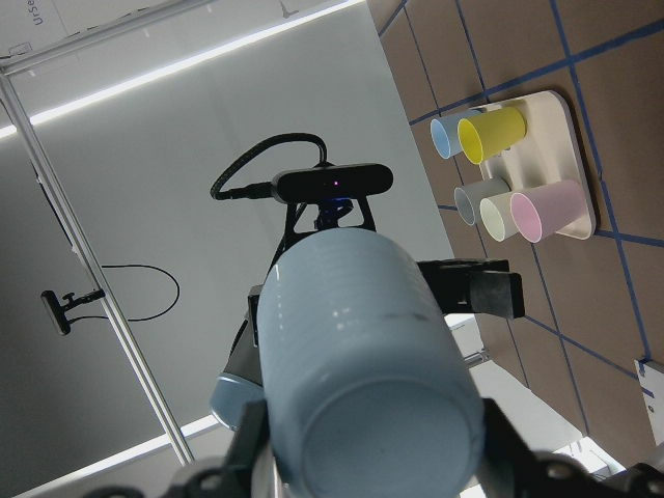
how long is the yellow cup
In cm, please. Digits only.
10.5

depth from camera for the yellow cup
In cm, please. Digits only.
75.6

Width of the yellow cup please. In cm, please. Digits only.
6.6

